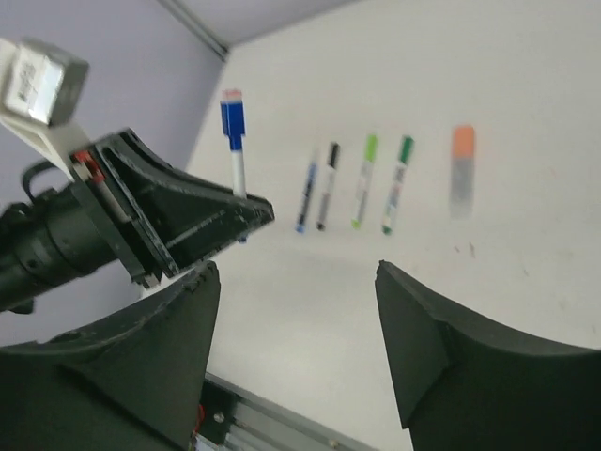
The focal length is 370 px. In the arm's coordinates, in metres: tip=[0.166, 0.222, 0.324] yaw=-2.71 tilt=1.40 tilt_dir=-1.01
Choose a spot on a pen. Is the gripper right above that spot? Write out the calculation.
Pen: pixel (334, 149)
Where the gripper would land: (472, 358)
Error right in the picture ≈ -0.137 m
Error up in the picture ≈ 0.319 m
Picture right, in the arm's axes = (cos(yaw), sin(yaw)) = (cos(-2.71), sin(-2.71)) = (-0.908, -0.418)
Picture up, in the arm's axes = (-sin(yaw), cos(yaw)) = (0.418, -0.908)
Move = error right × picture right + error up × picture up = -0.137 × (-0.908, -0.418) + 0.319 × (0.418, -0.908) = (0.258, -0.232) m
Goal = tip + move = (0.166, 0.222) + (0.258, -0.232) = (0.424, -0.010) m
Distance to move = √(0.258² + (-0.232)²) = 0.347 m
Lined up (within 0.02 m)? 0.347 ≥ 0.02, so no
